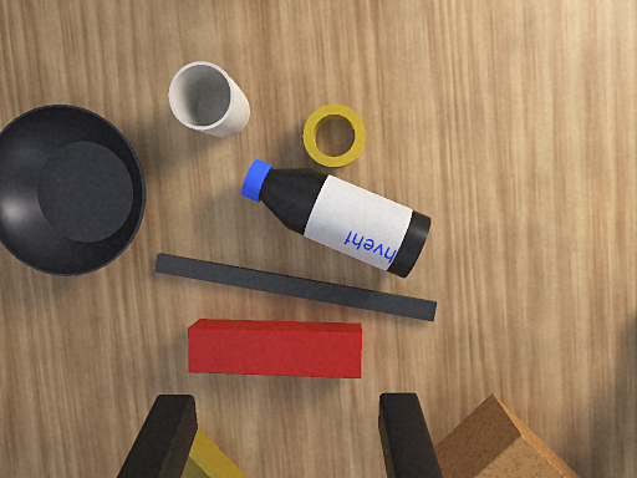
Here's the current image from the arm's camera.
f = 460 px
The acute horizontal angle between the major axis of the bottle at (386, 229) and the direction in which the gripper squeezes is 23°.
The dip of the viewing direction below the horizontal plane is 83°.
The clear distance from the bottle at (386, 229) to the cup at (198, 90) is 3 cm.
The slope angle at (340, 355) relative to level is 0°.
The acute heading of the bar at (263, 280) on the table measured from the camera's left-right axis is 9°.
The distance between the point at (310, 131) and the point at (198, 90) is 9 cm.
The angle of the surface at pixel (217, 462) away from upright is 1°.
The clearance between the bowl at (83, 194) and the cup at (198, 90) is 5 cm.
